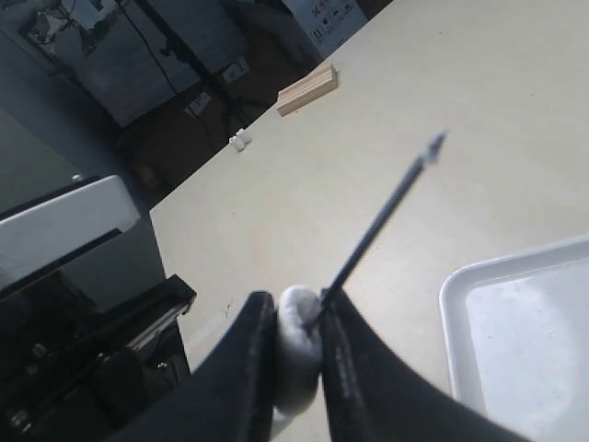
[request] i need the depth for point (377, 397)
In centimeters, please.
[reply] 7.0cm.
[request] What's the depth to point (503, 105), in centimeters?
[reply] 49.8cm.
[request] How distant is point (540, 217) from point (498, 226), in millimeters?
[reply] 33mm.
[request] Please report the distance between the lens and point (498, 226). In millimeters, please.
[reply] 403mm.
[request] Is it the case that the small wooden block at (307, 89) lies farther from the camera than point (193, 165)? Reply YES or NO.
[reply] NO.
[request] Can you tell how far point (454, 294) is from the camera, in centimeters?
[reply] 37.9cm.
